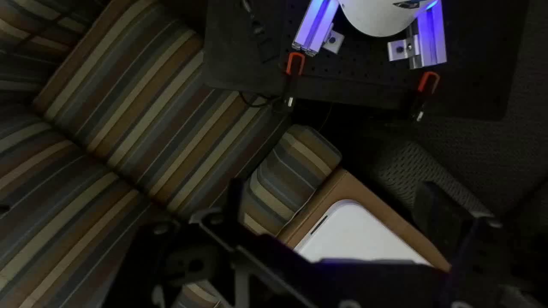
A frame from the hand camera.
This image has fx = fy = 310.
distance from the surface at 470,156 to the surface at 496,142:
9.0cm.
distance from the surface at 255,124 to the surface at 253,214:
29.6cm.
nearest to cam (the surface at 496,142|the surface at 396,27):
The surface at 396,27.
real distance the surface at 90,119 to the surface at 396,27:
84.1cm.
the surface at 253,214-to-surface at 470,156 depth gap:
20.8cm.
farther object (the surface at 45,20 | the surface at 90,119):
The surface at 90,119.
